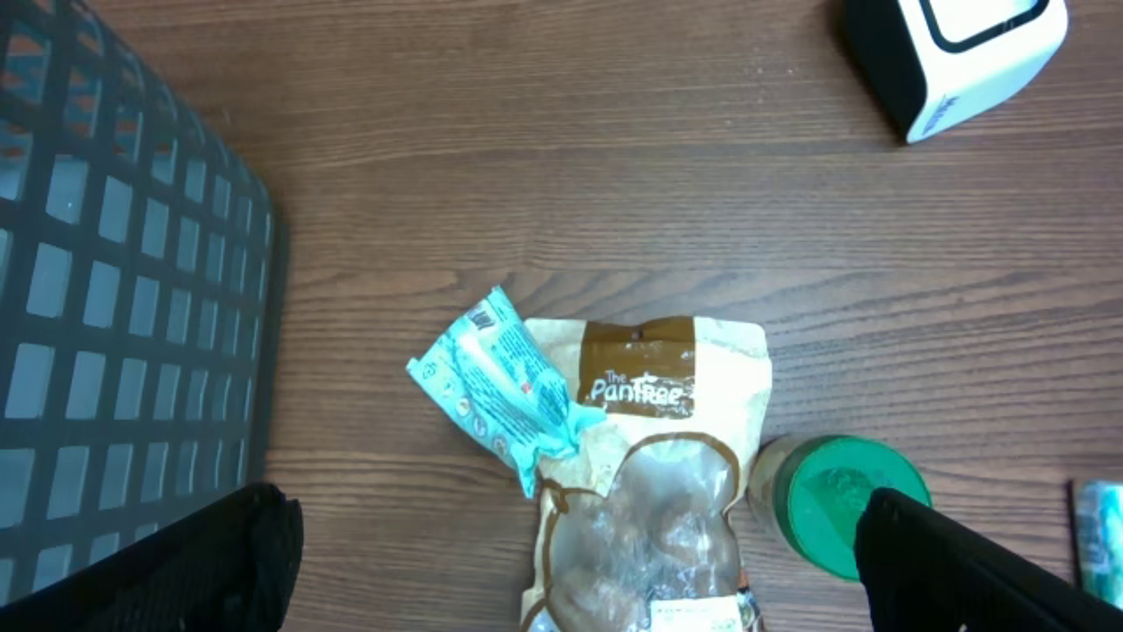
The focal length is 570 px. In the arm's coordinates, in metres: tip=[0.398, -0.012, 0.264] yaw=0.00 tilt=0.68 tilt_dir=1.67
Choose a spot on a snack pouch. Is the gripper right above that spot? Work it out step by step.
Snack pouch: at (637, 553)
Spot straight below the gripper: (592, 466)
Offset right in the picture ~ 0.024 m
Offset up in the picture ~ -0.046 m
Picture right, in the arm's axes = (cos(yaw), sin(yaw)) = (cos(0.00), sin(0.00)) = (1.000, 0.000)
Picture up, in the arm's axes = (-sin(yaw), cos(yaw)) = (0.000, 1.000)
Move = offset right * picture right + offset up * picture up = 0.024 * (1.000, 0.000) + (-0.046) * (0.000, 1.000) = (0.024, -0.046) m
New position = tip + move = (0.398, -0.012) + (0.024, -0.046) = (0.422, -0.058) m
Length of the move = sqrt(0.024**2 + (-0.046)**2) = 0.052 m
Lined up (within 0.02 m)? 0.052 >= 0.02, so no
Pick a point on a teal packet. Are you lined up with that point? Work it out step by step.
Teal packet: at (485, 374)
Spot straight below the gripper: (592, 466)
Offset right in the picture ~ -0.063 m
Offset up in the picture ~ 0.052 m
Picture right, in the arm's axes = (cos(yaw), sin(yaw)) = (cos(0.00), sin(0.00)) = (1.000, 0.000)
Picture up, in the arm's axes = (-sin(yaw), cos(yaw)) = (0.000, 1.000)
Move = offset right * picture right + offset up * picture up = -0.063 * (1.000, 0.000) + 0.052 * (0.000, 1.000) = (-0.063, 0.052) m
New position = tip + move = (0.398, -0.012) + (-0.063, 0.052) = (0.335, 0.040) m
Length of the move = sqrt((-0.063)**2 + 0.052**2) = 0.082 m
Lined up (within 0.02 m)? 0.082 >= 0.02, so no
